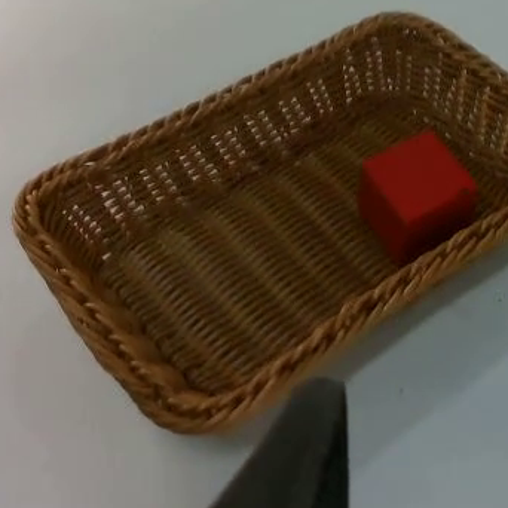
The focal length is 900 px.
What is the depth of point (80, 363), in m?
0.51
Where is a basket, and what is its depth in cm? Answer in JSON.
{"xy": [202, 245], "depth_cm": 54.5}
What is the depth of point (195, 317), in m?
0.51
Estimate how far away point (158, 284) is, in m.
0.53
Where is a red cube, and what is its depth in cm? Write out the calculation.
Position in the image: (418, 192)
Opposite edges: (370, 224), (458, 164)
Apparent size = √((458 − 370)² + (224 − 164)²) = 107 px
True size ≈ 6.4 cm
Distance from the camera = focal length × true size / apparent size = 900 × 6.4 / 107 = 53.8 cm
